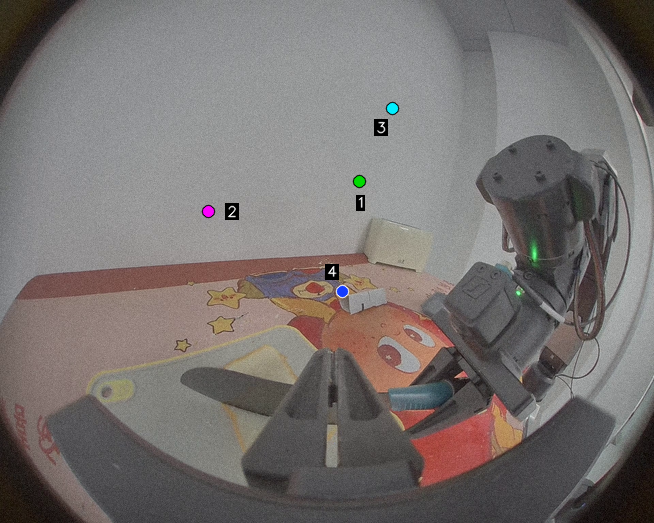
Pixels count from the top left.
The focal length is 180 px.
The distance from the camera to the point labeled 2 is 335 millimeters.
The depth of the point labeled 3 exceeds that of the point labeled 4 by 163 millimeters.
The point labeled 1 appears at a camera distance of 583 millimeters.
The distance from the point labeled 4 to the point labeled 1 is 404 millimeters.
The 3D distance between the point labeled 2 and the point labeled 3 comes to 746 millimeters.
